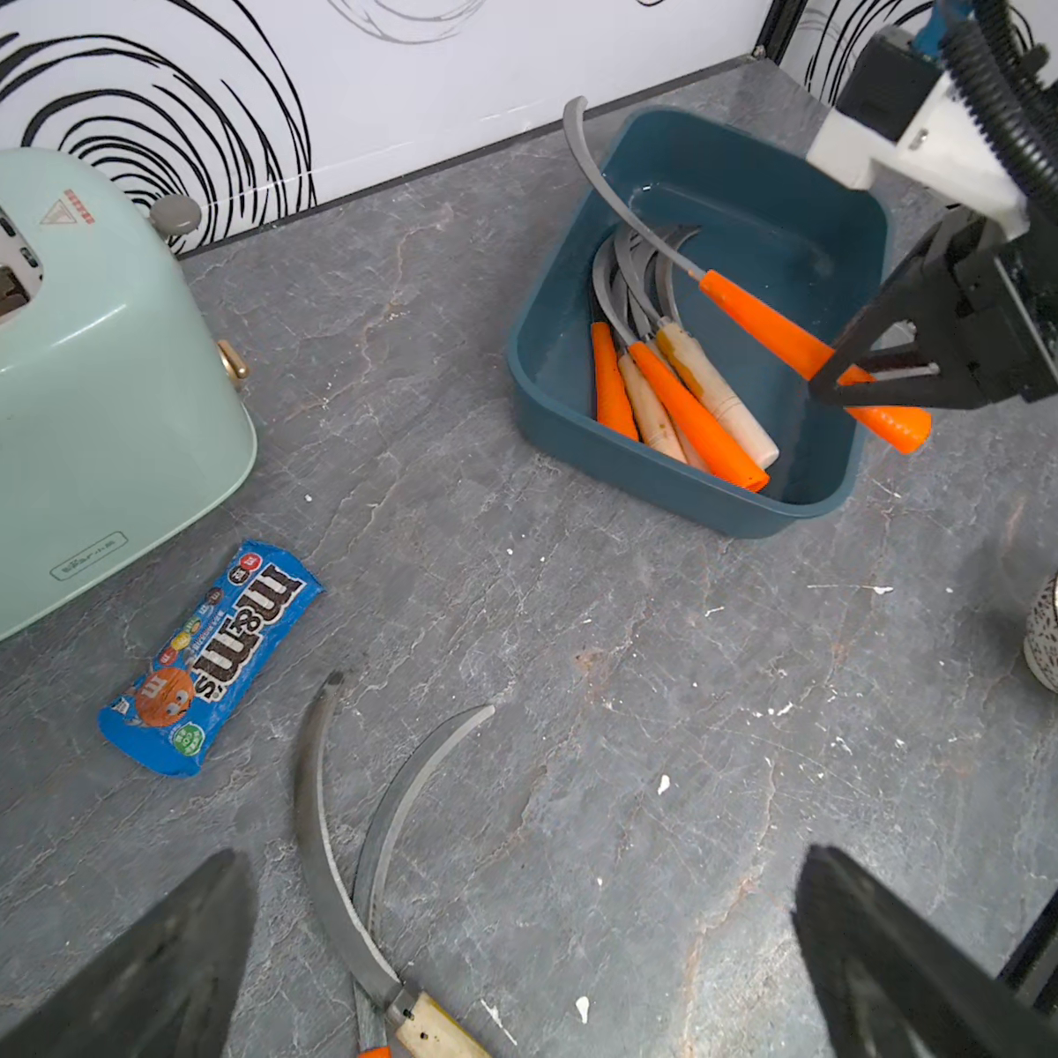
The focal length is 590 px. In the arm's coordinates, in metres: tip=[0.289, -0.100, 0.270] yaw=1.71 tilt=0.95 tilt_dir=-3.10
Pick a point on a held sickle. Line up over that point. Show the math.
Held sickle: at (762, 331)
Spot straight below the gripper: (463, 859)
Error right in the image ≈ 0.153 m
Error up in the image ≈ 0.249 m
Image right, in the arm's axes = (cos(yaw), sin(yaw)) = (cos(1.71), sin(1.71)) = (-0.139, 0.990)
Image up, in the arm's axes = (-sin(yaw), cos(yaw)) = (-0.990, -0.139)
Move = error right × image right + error up × image up = 0.153 × (-0.139, 0.990) + 0.249 × (-0.990, -0.139) = (-0.268, 0.117) m
Target = tip + move = (0.289, -0.100) + (-0.268, 0.117) = (0.021, 0.017) m
Distance to move = √((-0.268)² + 0.117²) = 0.292 m
Lined up already (within 0.02 m)? 0.292 ≥ 0.02, so no
